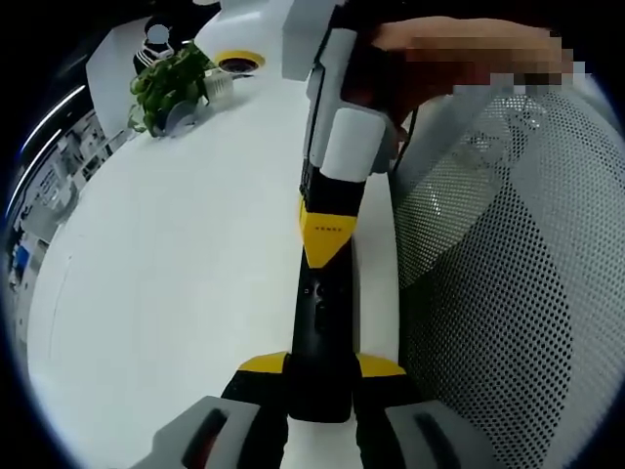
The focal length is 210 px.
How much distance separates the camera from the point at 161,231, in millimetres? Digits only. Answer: 193
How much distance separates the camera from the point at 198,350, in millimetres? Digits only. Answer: 125
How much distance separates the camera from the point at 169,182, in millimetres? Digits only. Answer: 250
